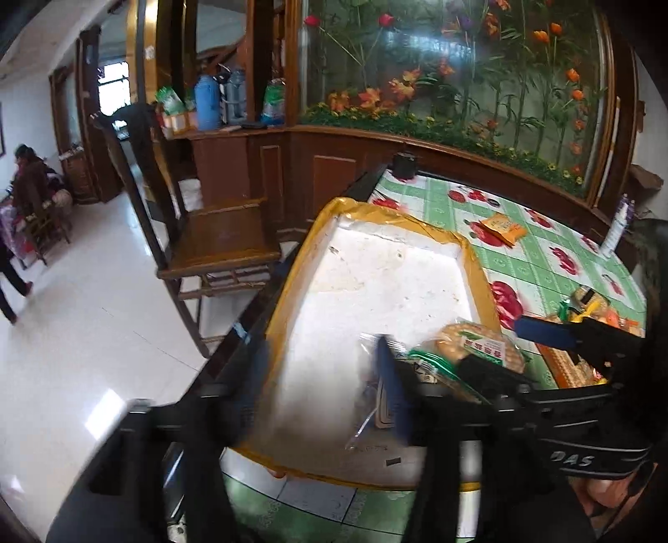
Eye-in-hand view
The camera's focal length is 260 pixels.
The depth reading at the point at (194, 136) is 4.0 feet.
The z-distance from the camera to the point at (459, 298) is 0.9 feet.
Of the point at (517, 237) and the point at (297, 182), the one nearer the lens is the point at (517, 237).
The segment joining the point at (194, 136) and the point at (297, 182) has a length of 2.3 feet.
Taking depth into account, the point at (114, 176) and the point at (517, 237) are 12.6 feet apart.
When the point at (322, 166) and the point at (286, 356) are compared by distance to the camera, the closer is the point at (286, 356).
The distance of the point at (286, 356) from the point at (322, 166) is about 4.2 feet.
